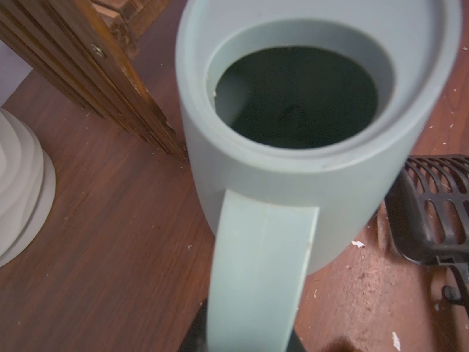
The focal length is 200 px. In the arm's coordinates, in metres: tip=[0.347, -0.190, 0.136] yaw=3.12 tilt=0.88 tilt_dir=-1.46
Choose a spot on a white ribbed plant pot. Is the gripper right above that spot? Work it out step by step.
White ribbed plant pot: at (5, 166)
Going straight down, the gripper lands at: (256, 290)
Error right in the image ≈ -0.224 m
Error up in the image ≈ 0.101 m
Image right, in the arm's axes = (cos(yaw), sin(yaw)) = (cos(3.12), sin(3.12)) = (-1.000, 0.022)
Image up, in the arm's axes = (-sin(yaw), cos(yaw)) = (-0.022, -1.000)
Move = error right × image right + error up × image up = -0.224 × (-1.000, 0.022) + 0.101 × (-0.022, -1.000) = (0.222, -0.106) m
New position = tip + move = (0.347, -0.190) + (0.222, -0.106) = (0.569, -0.296) m
Distance to move = √(0.222² + (-0.106)²) = 0.246 m
Lined up (within 0.02 m)? 0.246 ≥ 0.02, so no
